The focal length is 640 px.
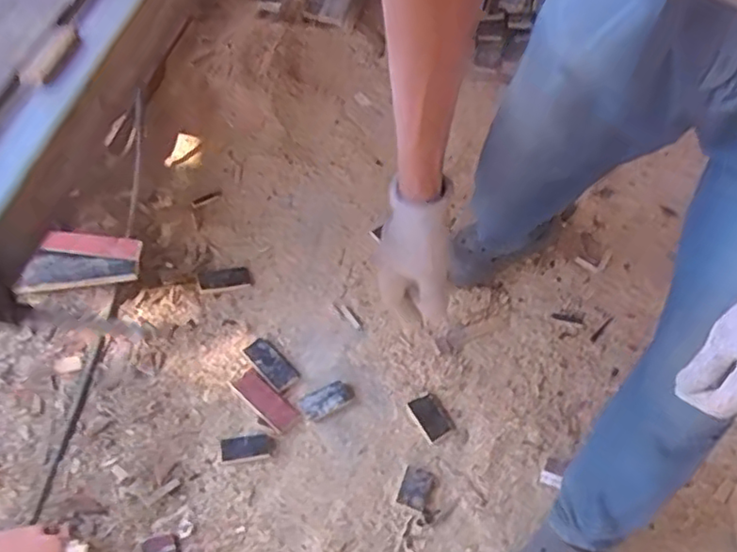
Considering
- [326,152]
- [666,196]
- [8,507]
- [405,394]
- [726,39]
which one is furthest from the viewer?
[326,152]

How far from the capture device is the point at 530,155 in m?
0.781

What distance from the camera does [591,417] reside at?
1.148 meters

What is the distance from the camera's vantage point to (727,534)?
40.41 inches

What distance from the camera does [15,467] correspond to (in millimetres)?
1030

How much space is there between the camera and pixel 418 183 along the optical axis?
57.1cm

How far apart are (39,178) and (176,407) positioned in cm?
75.8

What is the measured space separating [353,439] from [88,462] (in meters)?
0.441

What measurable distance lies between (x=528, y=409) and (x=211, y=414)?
0.577 metres

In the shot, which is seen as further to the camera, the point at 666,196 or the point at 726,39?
the point at 666,196

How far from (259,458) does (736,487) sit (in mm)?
809

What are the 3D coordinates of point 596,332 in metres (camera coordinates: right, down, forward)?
(0.447, 0.111, 1.247)

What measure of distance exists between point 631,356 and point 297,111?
0.961 metres

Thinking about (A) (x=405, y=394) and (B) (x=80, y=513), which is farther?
(A) (x=405, y=394)

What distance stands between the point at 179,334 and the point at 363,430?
39.9 centimetres

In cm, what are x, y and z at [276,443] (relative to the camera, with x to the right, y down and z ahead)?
(-16.2, 29.5, 112.0)

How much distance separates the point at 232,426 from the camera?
1133 mm

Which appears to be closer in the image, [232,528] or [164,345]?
[232,528]

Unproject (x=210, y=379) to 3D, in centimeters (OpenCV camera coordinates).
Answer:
(-29.3, 19.2, 118.1)

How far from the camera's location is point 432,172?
57.5cm

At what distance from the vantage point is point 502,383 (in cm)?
120.5

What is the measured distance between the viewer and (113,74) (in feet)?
1.736

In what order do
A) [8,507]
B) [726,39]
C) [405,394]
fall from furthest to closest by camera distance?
[405,394]
[8,507]
[726,39]
